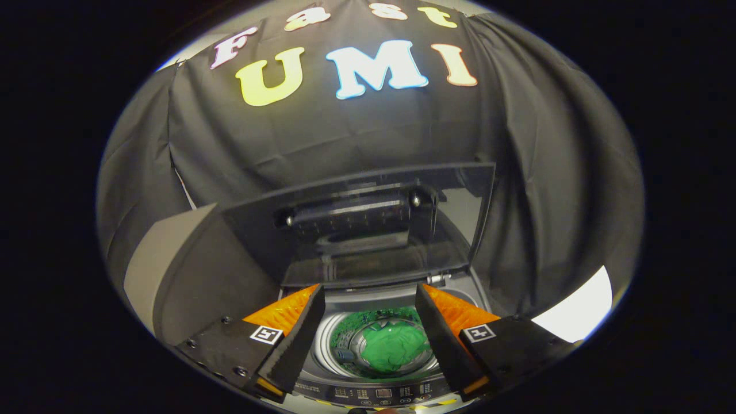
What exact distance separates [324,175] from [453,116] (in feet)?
2.029

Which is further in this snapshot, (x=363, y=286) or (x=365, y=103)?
(x=365, y=103)

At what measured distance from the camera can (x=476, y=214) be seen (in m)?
0.236

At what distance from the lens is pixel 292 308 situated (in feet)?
0.341

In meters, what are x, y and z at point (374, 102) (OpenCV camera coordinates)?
(0.003, -0.489, 0.593)

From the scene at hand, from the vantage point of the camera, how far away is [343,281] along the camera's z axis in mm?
322

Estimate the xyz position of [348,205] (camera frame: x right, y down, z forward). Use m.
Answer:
(-0.029, -0.012, 0.215)

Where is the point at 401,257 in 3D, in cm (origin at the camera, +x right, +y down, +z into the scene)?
(4.4, 7.7, 28.5)

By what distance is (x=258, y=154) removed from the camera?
65.7 centimetres

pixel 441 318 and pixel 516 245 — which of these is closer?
pixel 441 318

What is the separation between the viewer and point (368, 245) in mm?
264

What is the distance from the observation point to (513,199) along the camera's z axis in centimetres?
72.5

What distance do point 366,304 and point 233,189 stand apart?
0.827 m

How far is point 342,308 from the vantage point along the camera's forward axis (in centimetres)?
31.5

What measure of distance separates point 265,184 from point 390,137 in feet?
1.900

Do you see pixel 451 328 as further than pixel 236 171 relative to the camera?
No

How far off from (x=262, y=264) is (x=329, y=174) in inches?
21.03

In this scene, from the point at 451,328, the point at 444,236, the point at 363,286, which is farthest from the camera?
the point at 363,286

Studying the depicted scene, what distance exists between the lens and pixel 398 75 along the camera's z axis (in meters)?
0.520

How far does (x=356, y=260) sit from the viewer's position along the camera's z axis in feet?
0.940

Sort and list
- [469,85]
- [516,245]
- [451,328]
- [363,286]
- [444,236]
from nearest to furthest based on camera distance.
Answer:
[451,328] → [444,236] → [363,286] → [469,85] → [516,245]

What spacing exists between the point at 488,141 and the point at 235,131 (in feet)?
3.822

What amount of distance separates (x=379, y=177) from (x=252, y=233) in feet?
0.711
